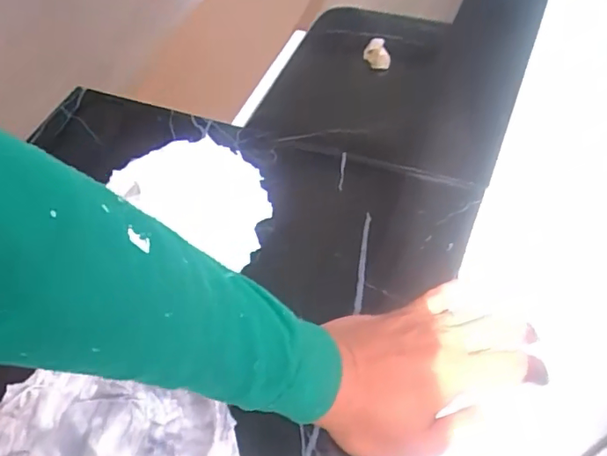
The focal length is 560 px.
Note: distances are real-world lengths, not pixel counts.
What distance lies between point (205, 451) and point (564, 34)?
2.666 feet

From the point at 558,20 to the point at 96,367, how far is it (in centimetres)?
82.3

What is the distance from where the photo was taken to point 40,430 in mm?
384

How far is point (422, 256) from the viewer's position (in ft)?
1.46

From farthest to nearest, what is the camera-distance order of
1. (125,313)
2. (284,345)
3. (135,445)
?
1. (135,445)
2. (284,345)
3. (125,313)

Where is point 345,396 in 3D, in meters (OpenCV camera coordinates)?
(0.026, 0.104, 0.343)

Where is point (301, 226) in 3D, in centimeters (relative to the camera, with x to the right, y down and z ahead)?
(-0.2, -0.1, 47.7)

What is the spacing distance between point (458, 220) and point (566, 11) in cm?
54.4

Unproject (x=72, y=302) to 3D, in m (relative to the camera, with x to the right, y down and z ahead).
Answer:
(-0.099, 0.032, 0.238)

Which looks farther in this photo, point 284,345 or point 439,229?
point 439,229

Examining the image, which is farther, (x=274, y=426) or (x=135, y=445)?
(x=274, y=426)

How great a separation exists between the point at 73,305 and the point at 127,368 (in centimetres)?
5.4

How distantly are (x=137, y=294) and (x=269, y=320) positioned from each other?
3.46 inches

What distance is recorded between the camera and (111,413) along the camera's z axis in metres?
0.38

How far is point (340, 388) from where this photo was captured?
0.34 meters

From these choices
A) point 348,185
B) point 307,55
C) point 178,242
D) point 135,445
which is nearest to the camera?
point 178,242

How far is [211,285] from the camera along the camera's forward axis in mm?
293

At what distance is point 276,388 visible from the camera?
0.32m

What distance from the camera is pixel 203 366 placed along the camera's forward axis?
289mm

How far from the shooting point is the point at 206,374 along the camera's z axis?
294 millimetres

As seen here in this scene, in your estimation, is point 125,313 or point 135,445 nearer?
point 125,313

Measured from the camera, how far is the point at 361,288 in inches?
17.10

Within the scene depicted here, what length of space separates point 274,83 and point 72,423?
66.6cm
